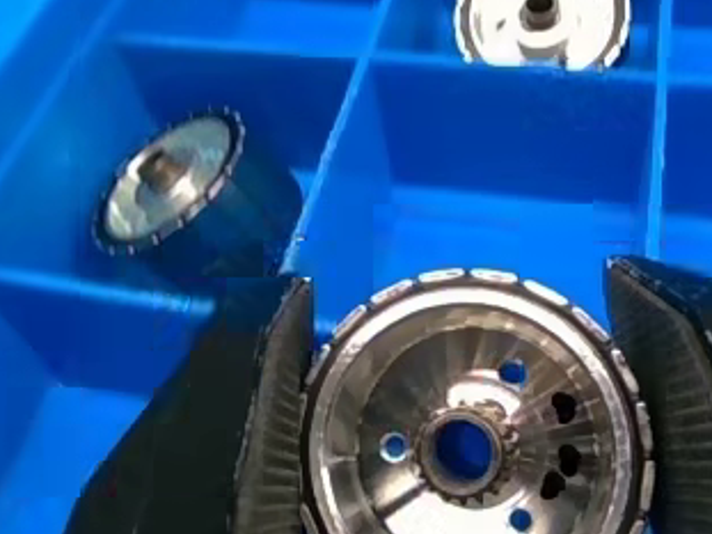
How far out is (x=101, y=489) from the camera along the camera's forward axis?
7.1cm

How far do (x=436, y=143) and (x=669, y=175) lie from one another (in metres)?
0.045

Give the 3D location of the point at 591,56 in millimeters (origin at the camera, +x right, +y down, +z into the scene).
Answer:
(48, -42, 178)

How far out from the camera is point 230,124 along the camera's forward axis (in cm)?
17.1

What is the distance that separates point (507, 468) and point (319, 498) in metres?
0.021

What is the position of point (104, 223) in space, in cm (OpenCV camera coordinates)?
(-4.6, -0.8, 16.9)

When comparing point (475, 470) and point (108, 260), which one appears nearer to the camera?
point (475, 470)

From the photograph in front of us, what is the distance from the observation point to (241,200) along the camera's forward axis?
16.7 cm

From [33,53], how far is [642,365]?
113 millimetres

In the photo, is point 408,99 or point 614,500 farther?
point 408,99

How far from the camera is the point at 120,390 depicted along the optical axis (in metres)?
0.166

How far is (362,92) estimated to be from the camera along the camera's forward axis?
0.542 feet

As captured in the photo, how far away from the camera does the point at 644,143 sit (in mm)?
165

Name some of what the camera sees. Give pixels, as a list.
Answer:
- metal roller [477, 454]

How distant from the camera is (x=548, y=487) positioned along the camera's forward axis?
0.102 m

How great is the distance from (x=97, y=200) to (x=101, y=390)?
3.6cm

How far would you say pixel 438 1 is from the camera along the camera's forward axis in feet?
0.677

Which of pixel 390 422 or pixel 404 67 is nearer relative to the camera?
pixel 390 422
